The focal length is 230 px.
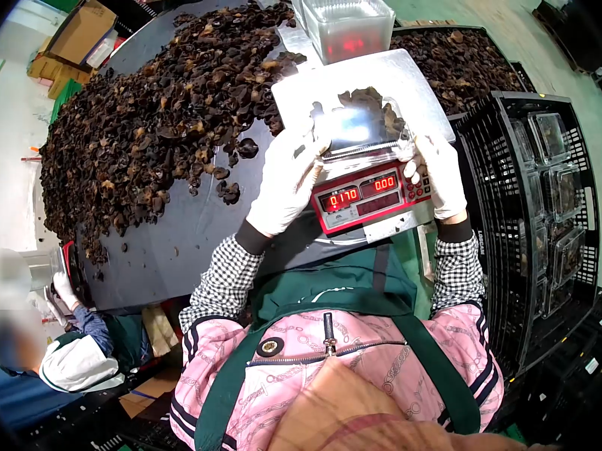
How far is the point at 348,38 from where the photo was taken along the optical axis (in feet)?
1.24

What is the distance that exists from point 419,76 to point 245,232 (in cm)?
43.1

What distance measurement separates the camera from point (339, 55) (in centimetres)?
43.8

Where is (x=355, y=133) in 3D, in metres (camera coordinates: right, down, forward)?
(0.079, -0.132, 0.307)

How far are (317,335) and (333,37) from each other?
0.53 meters

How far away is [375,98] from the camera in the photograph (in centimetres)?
30.4

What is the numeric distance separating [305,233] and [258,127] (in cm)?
26.7

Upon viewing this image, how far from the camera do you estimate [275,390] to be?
6.58 inches

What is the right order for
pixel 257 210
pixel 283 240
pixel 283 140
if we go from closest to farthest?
pixel 283 140 < pixel 257 210 < pixel 283 240

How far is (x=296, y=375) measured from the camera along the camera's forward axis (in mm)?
178

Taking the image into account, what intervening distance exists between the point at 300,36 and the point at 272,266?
60.2cm

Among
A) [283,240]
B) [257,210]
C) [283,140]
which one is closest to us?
[283,140]

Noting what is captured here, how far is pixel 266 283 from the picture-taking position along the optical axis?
51.1cm

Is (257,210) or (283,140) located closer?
(283,140)

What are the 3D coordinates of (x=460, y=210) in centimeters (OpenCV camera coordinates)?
(22.8, -2.0, 27.2)

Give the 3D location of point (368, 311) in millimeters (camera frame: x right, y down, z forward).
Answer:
(86, 110, 272)

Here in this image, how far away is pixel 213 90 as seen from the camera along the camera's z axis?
446 millimetres

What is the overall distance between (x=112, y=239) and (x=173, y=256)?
1.050 ft

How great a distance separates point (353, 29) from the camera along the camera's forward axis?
13.24 inches

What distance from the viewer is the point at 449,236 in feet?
1.00

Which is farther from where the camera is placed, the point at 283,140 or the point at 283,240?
the point at 283,240

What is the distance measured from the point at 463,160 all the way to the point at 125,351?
130.1 centimetres
